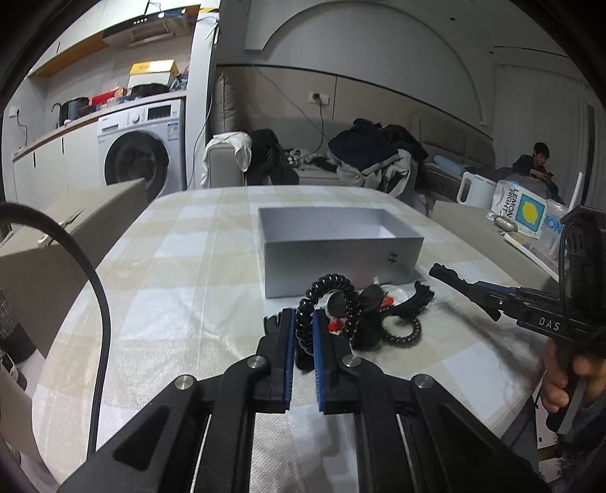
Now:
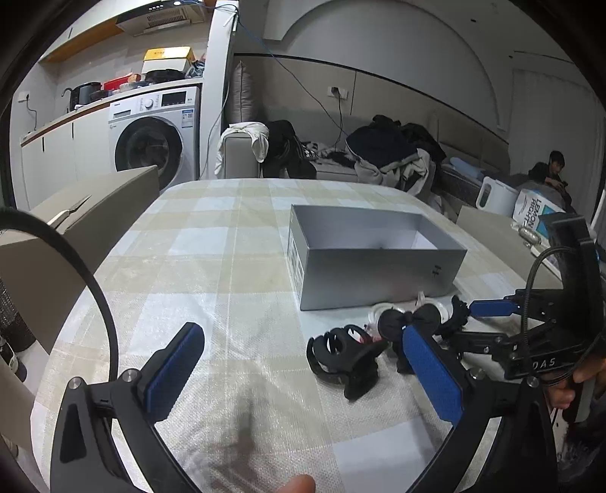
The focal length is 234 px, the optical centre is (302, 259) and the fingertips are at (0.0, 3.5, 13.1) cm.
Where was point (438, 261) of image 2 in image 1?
[393, 249]
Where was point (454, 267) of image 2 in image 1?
[413, 255]
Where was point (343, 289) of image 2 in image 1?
[303, 277]
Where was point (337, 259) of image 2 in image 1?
[293, 250]
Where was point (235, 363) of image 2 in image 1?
[206, 341]
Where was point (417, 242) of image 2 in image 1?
[379, 234]
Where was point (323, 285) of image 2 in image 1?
[284, 275]
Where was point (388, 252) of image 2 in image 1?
[342, 242]
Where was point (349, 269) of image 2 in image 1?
[305, 262]
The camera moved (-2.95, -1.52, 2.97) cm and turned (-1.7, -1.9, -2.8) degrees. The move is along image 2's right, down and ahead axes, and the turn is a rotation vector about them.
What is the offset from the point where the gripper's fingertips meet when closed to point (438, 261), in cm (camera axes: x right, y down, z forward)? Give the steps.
Same point in image 1: (393, 249)
Lens distortion: too large to triangulate
Depth by eye ≈ 21.2 cm
Right of the camera ≈ 14.1 cm
Down from the camera ≈ 0.3 cm
From the fingertips = (right, down, depth) - fingertips = (14.1, 0.3, 21.2) - (0.0, 3.5, 13.1) = (14.1, -3.2, 8.1) cm
Between the fingers? no
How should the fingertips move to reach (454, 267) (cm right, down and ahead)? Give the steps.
Same point in image 1: (413, 255)
Lens distortion: too large to triangulate
Depth by eye ≈ 22.6 cm
Right of the camera ≈ 17.4 cm
Down from the camera ≈ 1.0 cm
From the fingertips = (right, down, depth) - fingertips = (17.4, 1.0, 22.6) - (0.0, 3.5, 13.1) = (17.4, -2.5, 9.5) cm
Between the fingers? no
